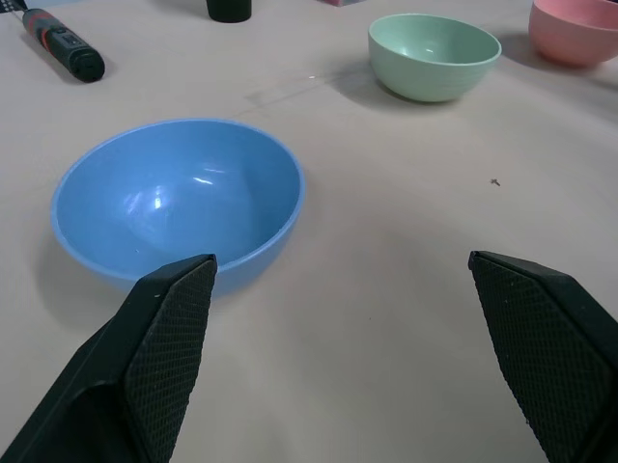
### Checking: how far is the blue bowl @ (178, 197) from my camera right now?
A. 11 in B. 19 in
A.

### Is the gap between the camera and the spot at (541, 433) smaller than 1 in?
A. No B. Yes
A.

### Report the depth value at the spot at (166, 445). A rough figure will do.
3 in

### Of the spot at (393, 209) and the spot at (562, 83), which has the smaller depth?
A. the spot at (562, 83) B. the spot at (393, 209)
B.

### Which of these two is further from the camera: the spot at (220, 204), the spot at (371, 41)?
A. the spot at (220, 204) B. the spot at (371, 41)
B.

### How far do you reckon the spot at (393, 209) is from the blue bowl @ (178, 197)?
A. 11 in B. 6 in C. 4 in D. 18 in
B.

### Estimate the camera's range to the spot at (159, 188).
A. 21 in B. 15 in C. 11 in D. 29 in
C.

